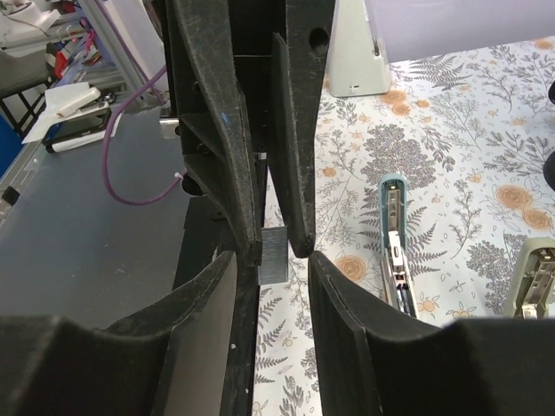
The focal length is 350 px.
- Is the surface at (91, 237) in excess of 100 cm from the lens?
- nope
- please estimate depth for the surface at (357, 26)
Use cm. Answer in a sentence.
- The camera is separated from the surface at (357, 26) by 57.4 cm.
- Of the surface at (470, 127) and the surface at (245, 357), which has the smaller depth? Answer in a sentence.
- When the surface at (470, 127) and the surface at (245, 357) are compared by distance to the camera, the closer is the surface at (245, 357).
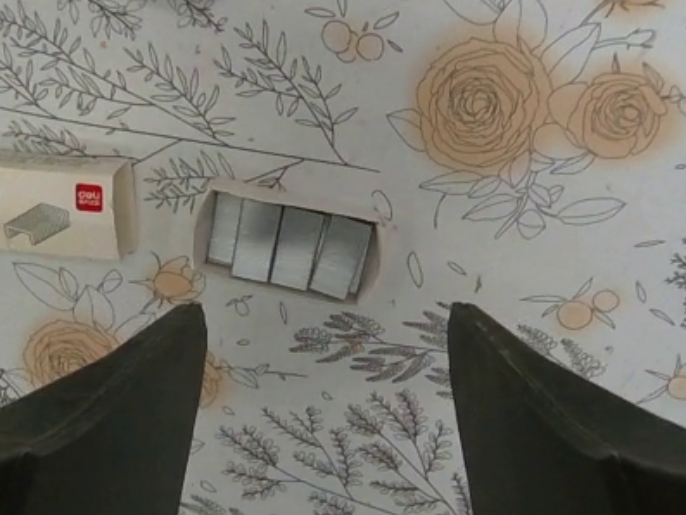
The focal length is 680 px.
- Is the surface at (495, 94) in excess of 29 cm from the lens?
- nope
- please estimate depth for the surface at (377, 237)
Use cm. Answer in a sentence.
- The camera is separated from the surface at (377, 237) by 21.6 cm.
